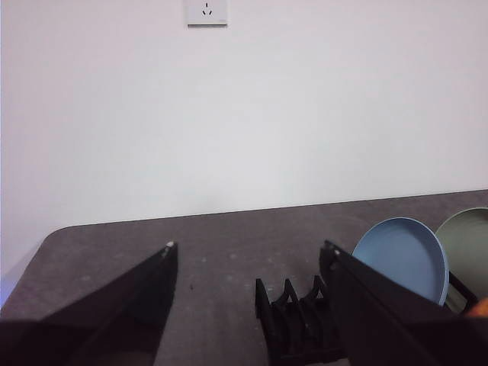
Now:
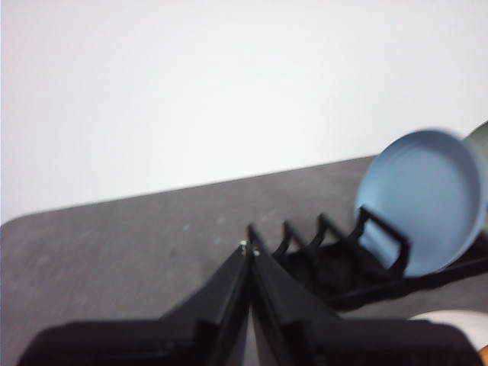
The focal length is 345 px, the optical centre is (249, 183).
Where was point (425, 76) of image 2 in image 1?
[431, 134]
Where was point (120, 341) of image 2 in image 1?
on the gripper
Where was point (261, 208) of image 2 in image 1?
[268, 247]
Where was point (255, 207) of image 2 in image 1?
[263, 246]
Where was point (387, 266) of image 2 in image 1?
hidden
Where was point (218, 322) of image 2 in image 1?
on the gripper
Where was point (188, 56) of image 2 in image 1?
[219, 106]
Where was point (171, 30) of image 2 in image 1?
[206, 84]
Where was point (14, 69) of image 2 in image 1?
[70, 109]
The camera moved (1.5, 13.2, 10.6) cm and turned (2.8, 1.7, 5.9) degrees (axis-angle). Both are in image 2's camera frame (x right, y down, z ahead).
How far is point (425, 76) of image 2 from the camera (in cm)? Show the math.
Match in image 1: (431, 134)
Lens distortion: small
Corrected for the turn = (431, 134) rotated by (-2.8, -1.7, -5.9) degrees = (412, 134)
Shift in y = 134 - 76 = 58 px
Pixels from centre = 134 - 183 = -49 px
Depth = (focal length * move down - pixels from centre * move ahead) / shift = (345 * 13.2 - (-49) * 10.6) / 58 = (4554 - (-519.4)) / 58 = 5073.4 / 58 = 87.5 cm
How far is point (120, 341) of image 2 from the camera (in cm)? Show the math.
Match in image 1: it moves with the camera, so can't triangulate
Depth ~ 5.3 cm
